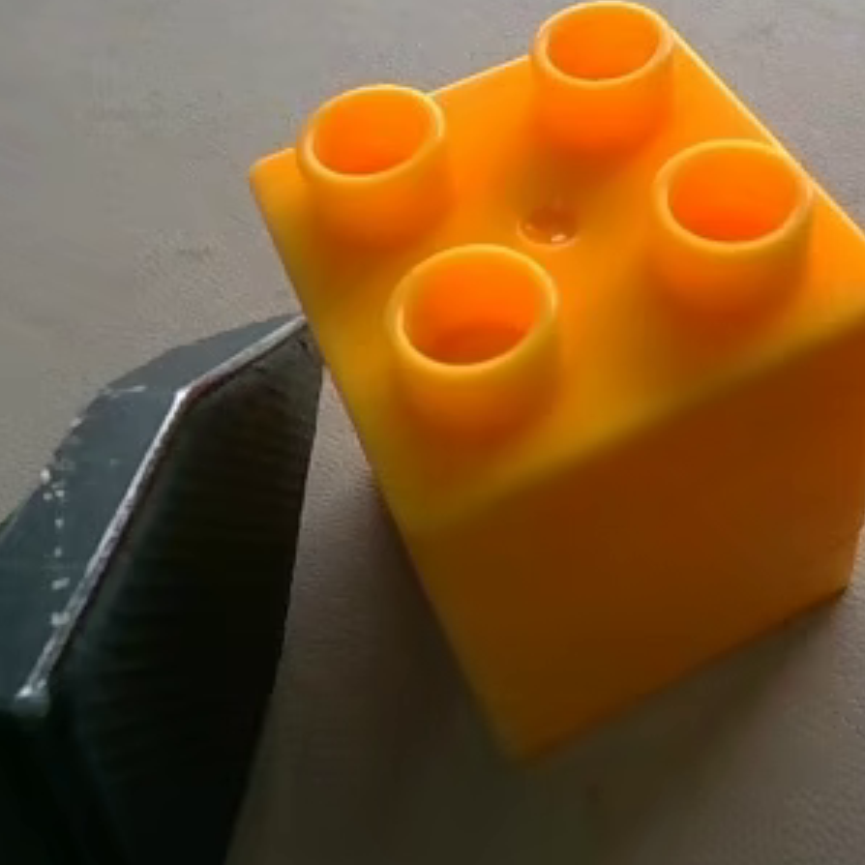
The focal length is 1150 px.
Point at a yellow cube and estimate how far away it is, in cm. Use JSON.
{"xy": [584, 378], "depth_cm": 7.0}
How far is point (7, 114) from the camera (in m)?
0.14
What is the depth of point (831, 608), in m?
0.10
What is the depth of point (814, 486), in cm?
7.9
